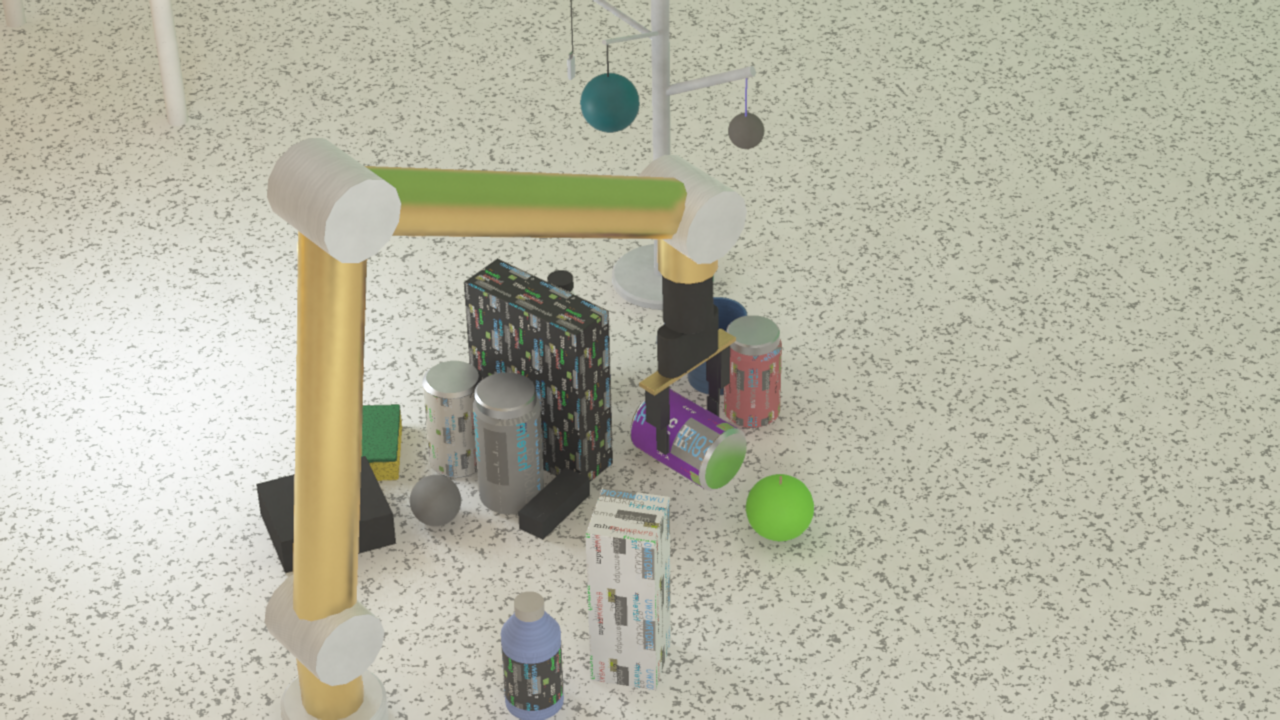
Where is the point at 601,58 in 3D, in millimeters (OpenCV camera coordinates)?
(-54, -423, 3562)

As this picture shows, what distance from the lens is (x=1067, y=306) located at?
3094 mm

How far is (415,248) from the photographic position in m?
3.208

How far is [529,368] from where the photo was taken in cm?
278.7

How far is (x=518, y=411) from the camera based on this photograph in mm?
2717

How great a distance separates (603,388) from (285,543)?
385 mm

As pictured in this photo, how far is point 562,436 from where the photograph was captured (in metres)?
2.811

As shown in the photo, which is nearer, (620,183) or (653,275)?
(620,183)

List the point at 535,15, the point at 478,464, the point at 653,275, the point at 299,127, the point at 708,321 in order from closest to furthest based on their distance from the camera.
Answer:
the point at 708,321 → the point at 478,464 → the point at 653,275 → the point at 299,127 → the point at 535,15

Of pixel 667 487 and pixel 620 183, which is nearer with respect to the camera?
pixel 620 183

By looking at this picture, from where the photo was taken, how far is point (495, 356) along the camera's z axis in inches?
110.86

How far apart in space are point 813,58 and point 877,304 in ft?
1.890

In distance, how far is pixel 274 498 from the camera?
276.6 cm

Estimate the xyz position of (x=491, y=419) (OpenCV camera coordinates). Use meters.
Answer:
(-0.159, 0.064, 2.725)

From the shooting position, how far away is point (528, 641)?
2501mm

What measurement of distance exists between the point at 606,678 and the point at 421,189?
0.609 meters

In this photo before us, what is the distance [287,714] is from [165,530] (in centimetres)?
36.0
